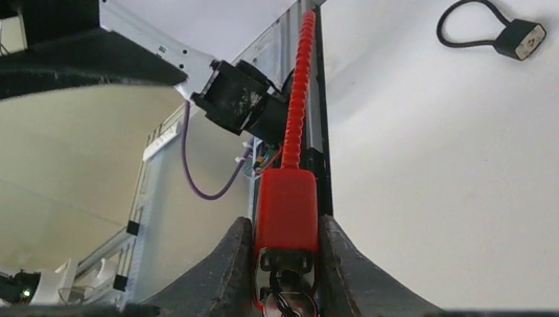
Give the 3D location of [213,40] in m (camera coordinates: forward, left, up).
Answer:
(0.917, 0.133, 0.238)

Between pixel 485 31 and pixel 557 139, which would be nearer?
pixel 557 139

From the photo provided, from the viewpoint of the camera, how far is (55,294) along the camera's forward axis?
40.50 inches

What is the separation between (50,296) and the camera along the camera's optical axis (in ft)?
3.36

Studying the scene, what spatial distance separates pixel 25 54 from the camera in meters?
0.25

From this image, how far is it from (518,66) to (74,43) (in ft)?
1.23

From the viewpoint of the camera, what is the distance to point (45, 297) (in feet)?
3.35

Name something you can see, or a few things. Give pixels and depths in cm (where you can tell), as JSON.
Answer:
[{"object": "key", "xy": [290, 307], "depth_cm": 11.9}, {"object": "red cable", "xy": [295, 94]}, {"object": "red lock", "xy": [285, 209], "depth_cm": 12.5}]

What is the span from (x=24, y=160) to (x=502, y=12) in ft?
4.96

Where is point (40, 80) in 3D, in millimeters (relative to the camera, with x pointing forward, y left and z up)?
(252, 133, 43)

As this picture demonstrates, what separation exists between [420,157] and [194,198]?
0.47 m

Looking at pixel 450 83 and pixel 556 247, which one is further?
pixel 450 83

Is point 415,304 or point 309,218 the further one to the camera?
point 309,218

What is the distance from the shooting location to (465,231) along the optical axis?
15.04 inches

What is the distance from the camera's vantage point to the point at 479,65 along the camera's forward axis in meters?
0.45

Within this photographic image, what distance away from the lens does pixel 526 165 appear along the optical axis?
366 millimetres

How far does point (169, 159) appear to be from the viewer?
1.00m

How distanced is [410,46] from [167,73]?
37.2 centimetres
